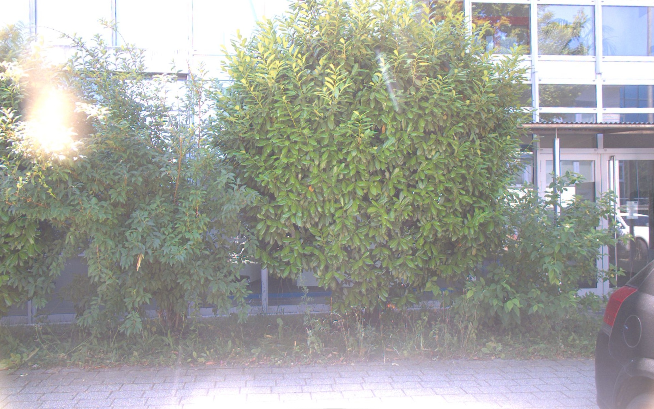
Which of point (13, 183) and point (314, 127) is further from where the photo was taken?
point (314, 127)

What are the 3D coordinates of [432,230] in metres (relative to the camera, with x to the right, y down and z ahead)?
(0.97, 0.27, 5.34)

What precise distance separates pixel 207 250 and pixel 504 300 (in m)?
2.91

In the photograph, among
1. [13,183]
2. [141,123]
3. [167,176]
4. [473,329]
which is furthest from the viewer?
[473,329]

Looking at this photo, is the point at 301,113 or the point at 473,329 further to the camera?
the point at 473,329

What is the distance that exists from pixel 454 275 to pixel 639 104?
837 cm

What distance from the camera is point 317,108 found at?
513cm

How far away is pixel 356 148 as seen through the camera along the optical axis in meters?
4.86

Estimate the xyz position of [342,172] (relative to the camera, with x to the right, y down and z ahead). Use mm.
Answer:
(95, -247, 4914)

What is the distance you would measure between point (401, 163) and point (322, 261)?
117 cm

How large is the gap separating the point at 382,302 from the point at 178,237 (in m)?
2.28

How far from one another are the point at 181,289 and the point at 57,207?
4.77 feet

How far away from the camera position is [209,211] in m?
5.18

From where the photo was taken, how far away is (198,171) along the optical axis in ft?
17.5

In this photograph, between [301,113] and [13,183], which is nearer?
[13,183]

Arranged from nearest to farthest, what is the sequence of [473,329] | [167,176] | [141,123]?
[167,176], [141,123], [473,329]

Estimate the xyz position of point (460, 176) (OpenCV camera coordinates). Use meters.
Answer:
(1.24, -0.22, 5.31)

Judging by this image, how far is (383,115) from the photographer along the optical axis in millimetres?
5010

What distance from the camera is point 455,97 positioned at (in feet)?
16.8

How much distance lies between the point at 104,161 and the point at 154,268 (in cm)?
102

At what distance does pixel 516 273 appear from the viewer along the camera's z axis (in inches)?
239

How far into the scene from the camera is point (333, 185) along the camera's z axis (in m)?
4.94

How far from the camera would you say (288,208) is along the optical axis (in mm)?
5196
